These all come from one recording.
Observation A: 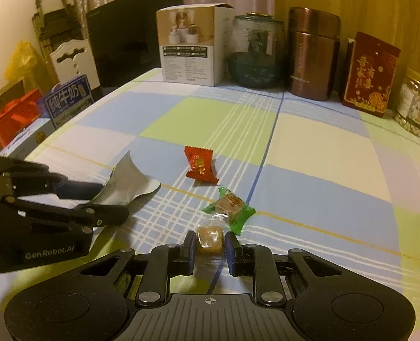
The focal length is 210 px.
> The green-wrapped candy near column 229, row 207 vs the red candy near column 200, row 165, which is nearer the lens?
Between the green-wrapped candy near column 229, row 207 and the red candy near column 200, row 165, the lens is nearest to the green-wrapped candy.
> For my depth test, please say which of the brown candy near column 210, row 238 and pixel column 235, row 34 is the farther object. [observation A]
From the camera's viewpoint, the farther of the brown candy near column 210, row 238 and pixel column 235, row 34 is pixel column 235, row 34.
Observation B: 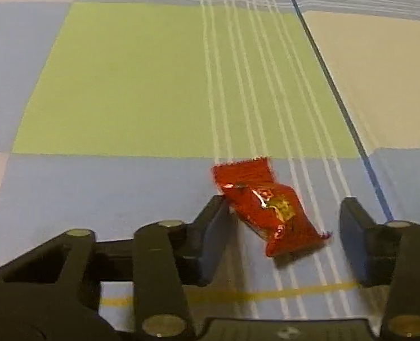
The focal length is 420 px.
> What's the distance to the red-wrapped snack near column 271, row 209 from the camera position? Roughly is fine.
The z-distance from the camera to the red-wrapped snack near column 271, row 209 is 164 millimetres.
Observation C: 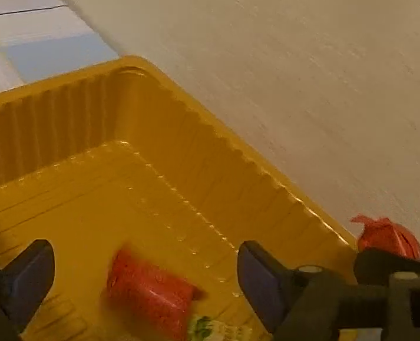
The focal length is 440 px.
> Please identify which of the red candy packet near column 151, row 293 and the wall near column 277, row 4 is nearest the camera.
When the red candy packet near column 151, row 293 and the wall near column 277, row 4 are compared by distance to the camera, the closer is the red candy packet.
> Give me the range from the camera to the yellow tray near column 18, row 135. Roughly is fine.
Along the camera's viewing axis, the yellow tray near column 18, row 135 is 294 millimetres out.
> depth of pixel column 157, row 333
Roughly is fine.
Pixel column 157, row 333 appears at a camera distance of 269 millimetres.
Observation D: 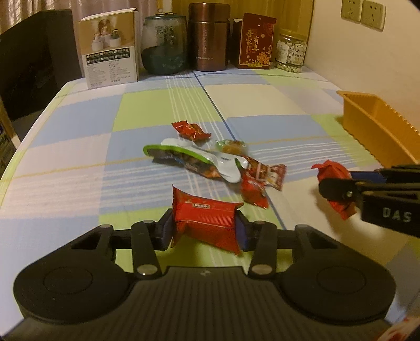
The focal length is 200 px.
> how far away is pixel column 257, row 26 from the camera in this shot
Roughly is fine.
Relative to the camera, pixel column 257, row 26 sits at a depth of 424 millimetres.
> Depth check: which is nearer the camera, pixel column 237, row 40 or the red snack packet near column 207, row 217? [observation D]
Between pixel column 237, row 40 and the red snack packet near column 207, row 217, the lens is nearest to the red snack packet near column 207, row 217.
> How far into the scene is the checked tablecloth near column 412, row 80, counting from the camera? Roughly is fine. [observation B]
The range from the camera to the checked tablecloth near column 412, row 80 is 253 millimetres.
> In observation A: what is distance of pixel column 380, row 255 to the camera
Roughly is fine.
The depth of pixel column 380, row 255 is 132 millimetres.
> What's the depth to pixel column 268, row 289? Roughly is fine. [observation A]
The estimated depth of pixel column 268, row 289 from the camera is 59 millimetres.
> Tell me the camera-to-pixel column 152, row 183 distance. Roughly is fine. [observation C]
The camera sees pixel column 152, row 183 at a depth of 357 millimetres.
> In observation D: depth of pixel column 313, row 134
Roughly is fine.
The distance between the lens and pixel column 313, row 134 is 291 millimetres.
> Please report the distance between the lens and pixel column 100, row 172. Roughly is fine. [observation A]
The z-distance from the camera to pixel column 100, row 172 is 232 millimetres.
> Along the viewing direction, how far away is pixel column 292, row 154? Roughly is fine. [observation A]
The range from the camera to pixel column 292, row 154 is 247 millimetres.
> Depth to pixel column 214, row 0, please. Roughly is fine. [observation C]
From the lens, pixel column 214, row 0 is about 364 millimetres away.
